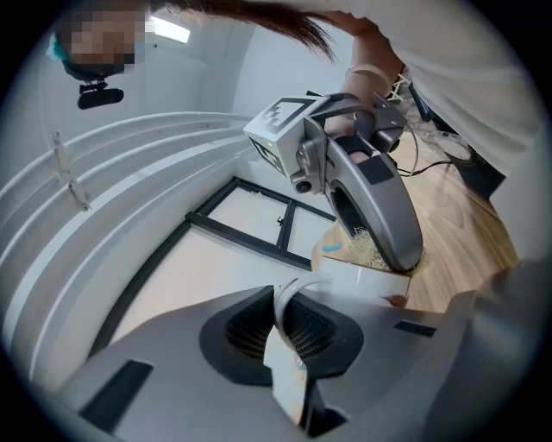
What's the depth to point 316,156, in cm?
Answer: Maybe 11.4 centimeters.
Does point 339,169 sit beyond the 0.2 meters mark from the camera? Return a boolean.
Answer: false
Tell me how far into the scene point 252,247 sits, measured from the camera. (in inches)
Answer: Estimated at 40.4 inches.
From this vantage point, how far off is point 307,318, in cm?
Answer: Maybe 5.7 centimeters.
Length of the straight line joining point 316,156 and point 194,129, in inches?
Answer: Around 60.8 inches.
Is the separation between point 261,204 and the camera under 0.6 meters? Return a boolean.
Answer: false
